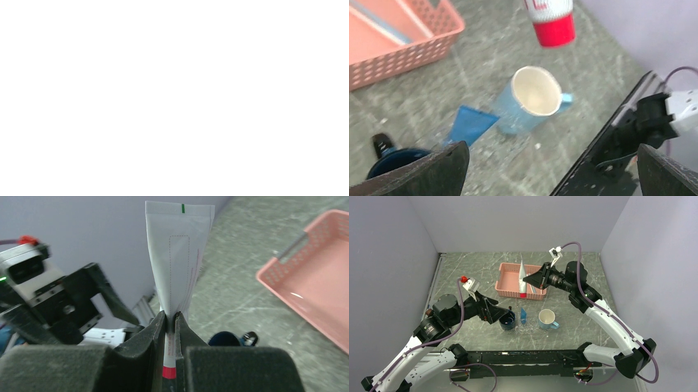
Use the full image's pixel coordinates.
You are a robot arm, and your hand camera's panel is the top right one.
[request] so is the light blue mug located at (531, 96) left of the tool tip or what
[reply] Yes.
[request] How far forward must the end effector still travel before its fingertips draw even with the dark blue mug located at (393, 158) (cm)?
[reply] 8.7 cm.
[request] Would you need to slide right to line up with the small blue toothpaste tube located at (469, 123)?
[reply] No.
[request] tcp to the light blue mug located at (531, 96) along the approach axis, how far
I need it in cm.
[reply] 25.1 cm.
